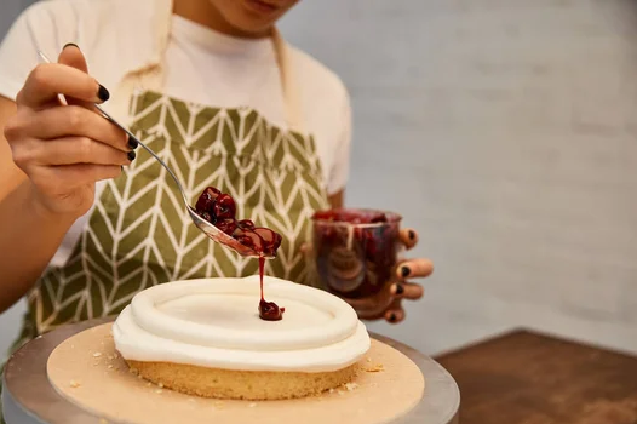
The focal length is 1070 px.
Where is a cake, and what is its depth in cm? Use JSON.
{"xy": [239, 339], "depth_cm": 67.7}
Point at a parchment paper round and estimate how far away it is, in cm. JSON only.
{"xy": [229, 418], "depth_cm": 63.9}
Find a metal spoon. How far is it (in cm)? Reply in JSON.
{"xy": [191, 211], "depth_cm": 76.4}
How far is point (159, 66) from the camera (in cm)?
104.5
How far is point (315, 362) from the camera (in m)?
0.68
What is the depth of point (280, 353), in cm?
68.3
